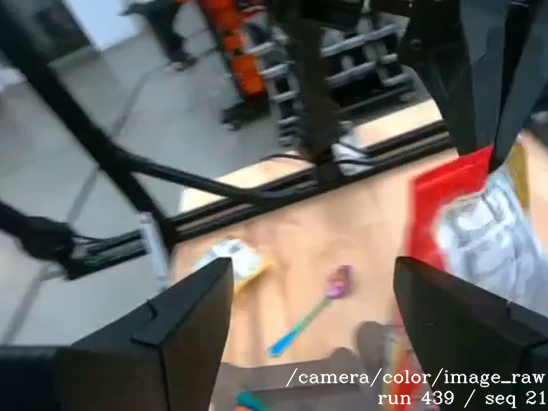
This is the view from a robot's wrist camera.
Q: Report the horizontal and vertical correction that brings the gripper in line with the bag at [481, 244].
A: Right 5.8 cm / up 0.1 cm.
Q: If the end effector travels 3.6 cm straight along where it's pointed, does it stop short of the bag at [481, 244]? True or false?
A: False.
